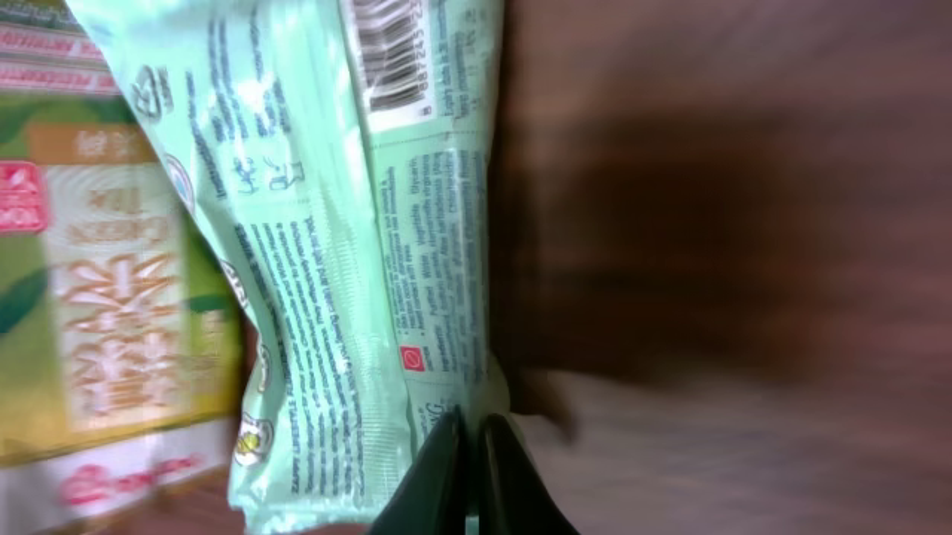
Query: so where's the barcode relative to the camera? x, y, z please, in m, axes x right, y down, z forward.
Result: (-0.014, -0.044, 0.087)
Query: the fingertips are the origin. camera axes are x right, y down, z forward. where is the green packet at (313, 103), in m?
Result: (-0.031, -0.067, 0.001)
